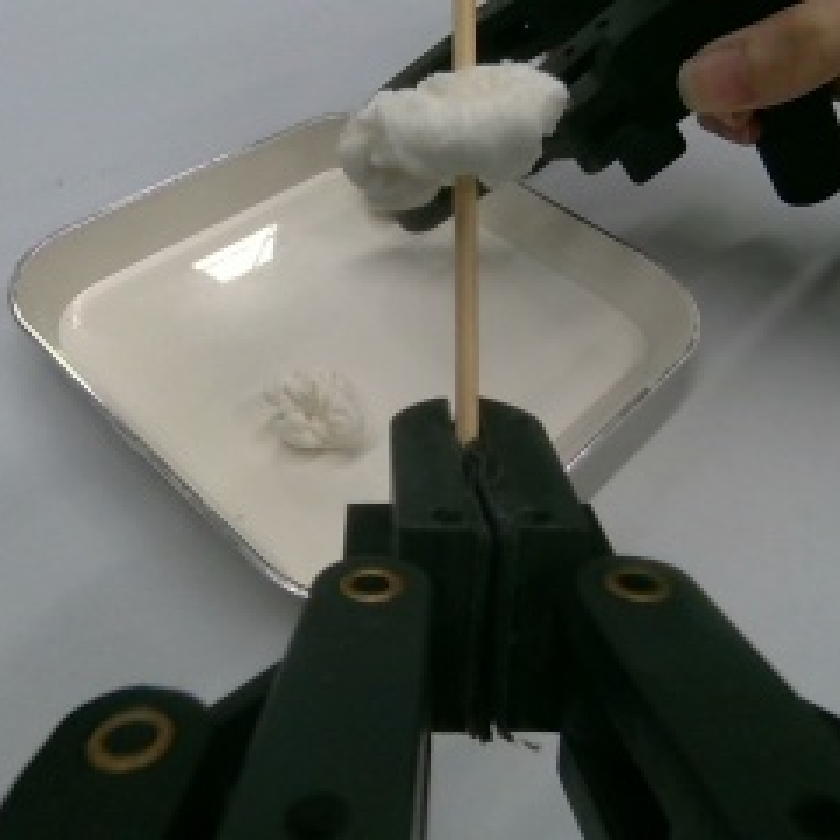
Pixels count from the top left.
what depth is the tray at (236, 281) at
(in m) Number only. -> 0.232
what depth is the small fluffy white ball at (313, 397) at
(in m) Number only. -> 0.187
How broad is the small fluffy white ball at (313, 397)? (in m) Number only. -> 0.022
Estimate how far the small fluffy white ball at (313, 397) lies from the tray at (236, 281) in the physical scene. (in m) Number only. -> 0.065
